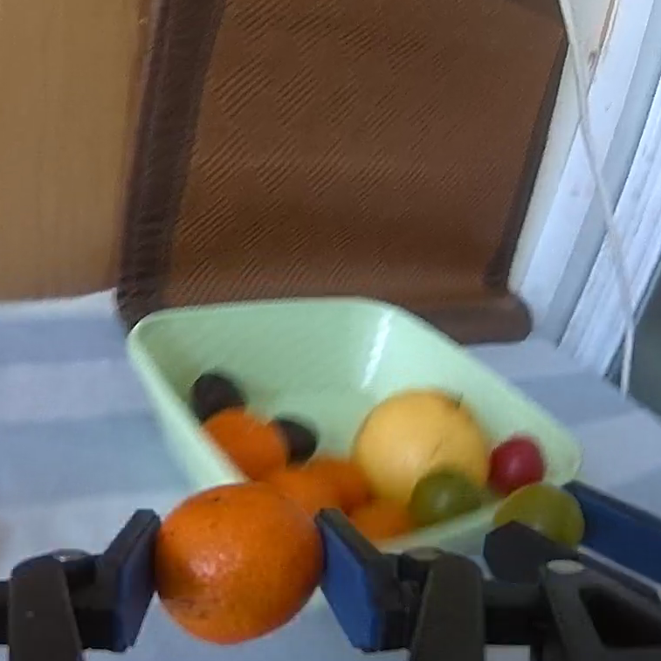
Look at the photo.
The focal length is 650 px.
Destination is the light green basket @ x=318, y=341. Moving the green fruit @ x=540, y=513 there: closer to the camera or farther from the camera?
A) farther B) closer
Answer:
A
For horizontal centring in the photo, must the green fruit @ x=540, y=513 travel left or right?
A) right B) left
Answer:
B
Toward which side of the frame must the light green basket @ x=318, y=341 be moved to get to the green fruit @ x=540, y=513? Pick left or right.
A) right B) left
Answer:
A
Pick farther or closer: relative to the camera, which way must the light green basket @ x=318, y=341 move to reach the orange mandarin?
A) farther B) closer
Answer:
B
